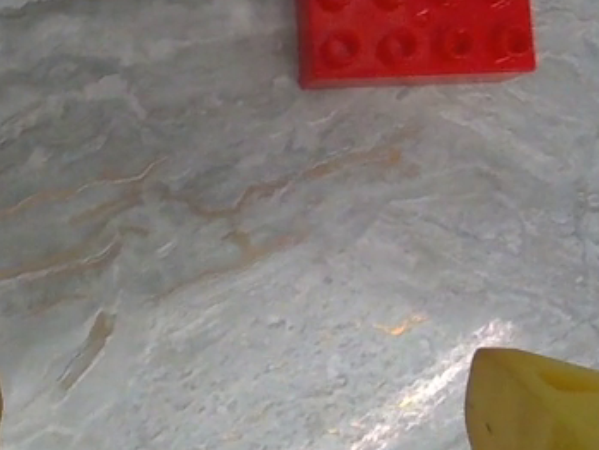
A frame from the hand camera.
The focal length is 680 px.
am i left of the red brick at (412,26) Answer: Yes
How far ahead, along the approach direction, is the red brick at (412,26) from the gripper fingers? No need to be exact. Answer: Roughly 4 in ahead of the tips.
